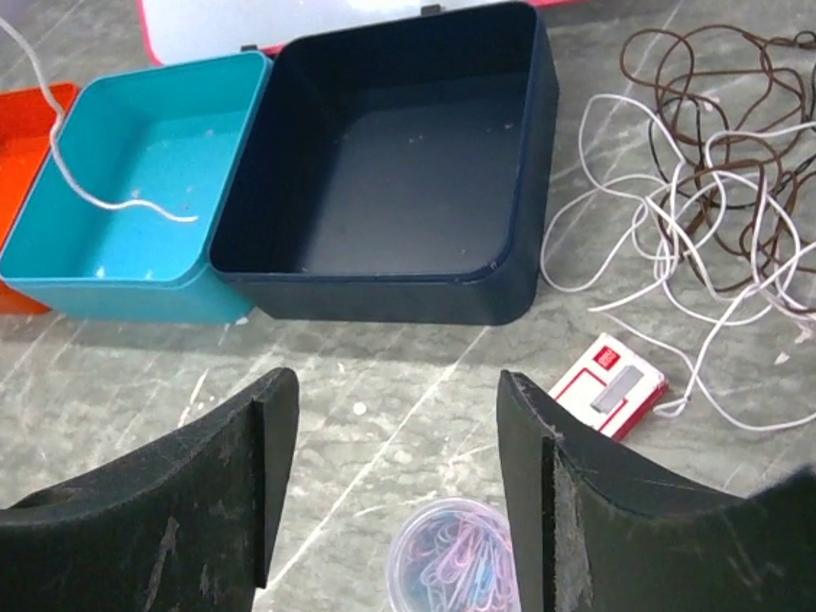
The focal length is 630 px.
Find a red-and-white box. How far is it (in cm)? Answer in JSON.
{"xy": [611, 385], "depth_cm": 29.6}
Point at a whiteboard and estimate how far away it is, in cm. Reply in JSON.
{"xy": [219, 6], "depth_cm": 48.9}
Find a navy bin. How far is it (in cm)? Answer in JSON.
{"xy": [381, 219], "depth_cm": 40.5}
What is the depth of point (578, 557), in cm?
7.4
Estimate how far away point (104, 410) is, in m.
0.423
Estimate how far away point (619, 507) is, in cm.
6.5
